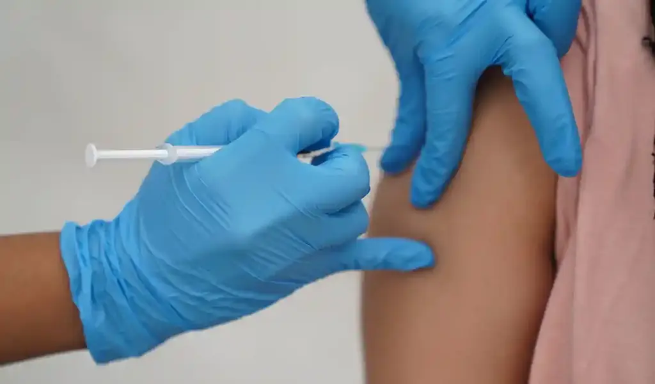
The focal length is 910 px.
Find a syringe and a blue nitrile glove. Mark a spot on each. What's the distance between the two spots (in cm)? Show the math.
Syringe: at (181, 153), depth ≈ 46.5 cm
Blue nitrile glove: at (226, 231), depth ≈ 45.9 cm
Difference across the image ≈ 4.6 cm
Depth difference = 46.5 - 45.9 = 0.6 cm
Distance = sqrt(difference across the image^2 + depth difference^2) = sqrt(4.6^2 + 0.6^2) = 4.6 cm
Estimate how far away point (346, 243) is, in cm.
49.4
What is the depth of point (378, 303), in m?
0.538
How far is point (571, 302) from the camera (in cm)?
47.8
